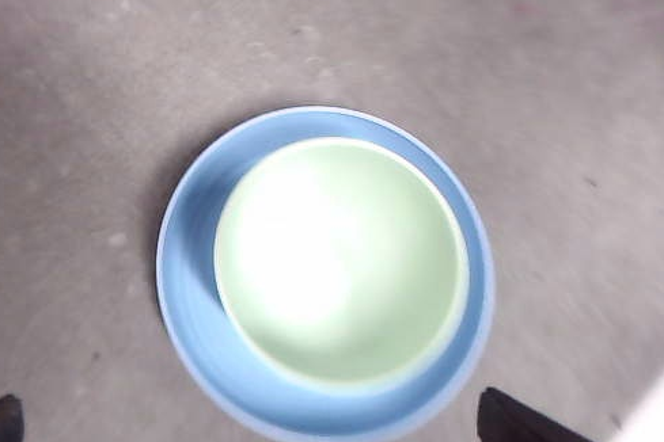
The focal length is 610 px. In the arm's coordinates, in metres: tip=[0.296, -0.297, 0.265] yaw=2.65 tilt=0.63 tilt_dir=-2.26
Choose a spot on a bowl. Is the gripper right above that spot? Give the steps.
Bowl: pixel (341, 262)
Spot straight below the gripper: (196, 420)
Gap right in the picture ≈ 0.089 m
Gap up in the picture ≈ 0.096 m
Picture right, in the arm's axes = (cos(yaw), sin(yaw)) = (cos(2.65), sin(2.65)) = (-0.882, 0.472)
Picture up, in the arm's axes = (-sin(yaw), cos(yaw)) = (-0.472, -0.882)
Move = gap right * picture right + gap up * picture up = 0.089 * (-0.882, 0.472) + 0.096 * (-0.472, -0.882) = (-0.124, -0.043) m
Goal = tip + move = (0.296, -0.297) + (-0.124, -0.043) = (0.172, -0.340) m
Length of the move = sqrt((-0.124)^2 + (-0.043)^2) = 0.131 m
Lined up (within 0.02 m)? 0.131 >= 0.02, so no
